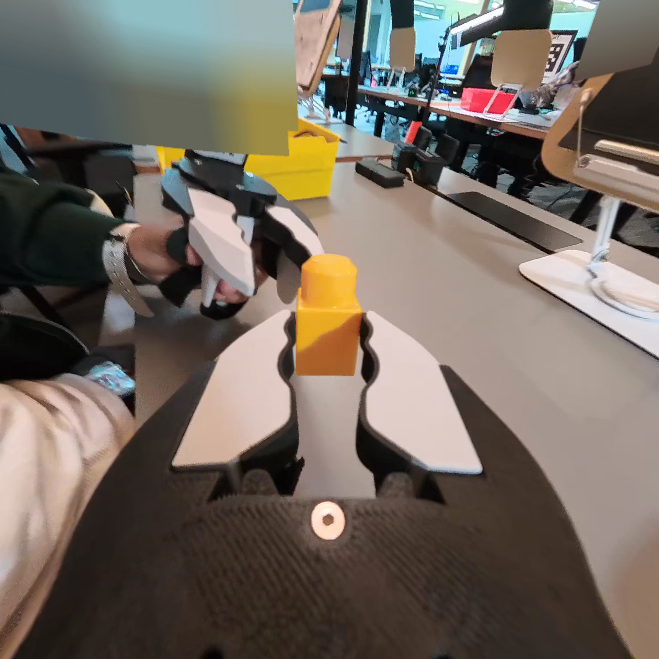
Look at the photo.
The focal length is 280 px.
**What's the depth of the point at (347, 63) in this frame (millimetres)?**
~3707 mm.

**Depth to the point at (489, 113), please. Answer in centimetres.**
~177.6 cm.

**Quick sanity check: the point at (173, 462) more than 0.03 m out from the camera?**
Yes.

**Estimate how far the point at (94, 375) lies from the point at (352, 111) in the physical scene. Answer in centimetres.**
~167.9 cm.

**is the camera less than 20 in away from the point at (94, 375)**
Yes.

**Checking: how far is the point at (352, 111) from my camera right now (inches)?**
~56.5 in.

